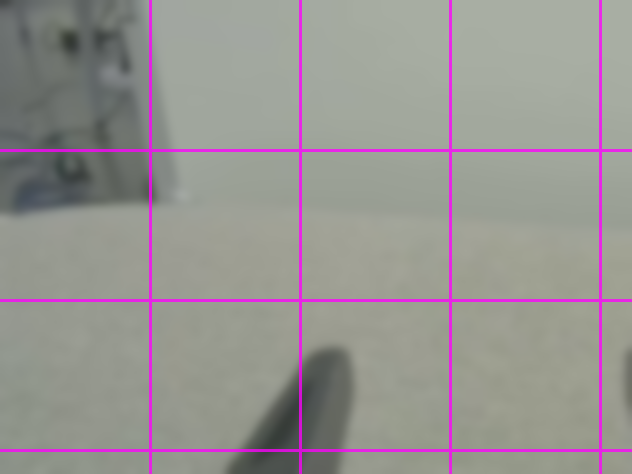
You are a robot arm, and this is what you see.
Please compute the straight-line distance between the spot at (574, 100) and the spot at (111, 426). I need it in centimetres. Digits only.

51.6

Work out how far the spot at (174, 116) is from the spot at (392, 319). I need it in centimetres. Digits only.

50.7

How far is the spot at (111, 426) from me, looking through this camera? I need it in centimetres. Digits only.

31.0

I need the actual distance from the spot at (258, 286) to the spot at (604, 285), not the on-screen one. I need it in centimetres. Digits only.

19.8

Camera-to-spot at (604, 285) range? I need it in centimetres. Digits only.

38.0

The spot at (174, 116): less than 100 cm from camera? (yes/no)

Yes.

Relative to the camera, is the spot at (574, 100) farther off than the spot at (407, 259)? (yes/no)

Yes.

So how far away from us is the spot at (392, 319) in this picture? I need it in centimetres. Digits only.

36.0

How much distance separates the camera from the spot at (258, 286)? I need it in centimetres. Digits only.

40.3

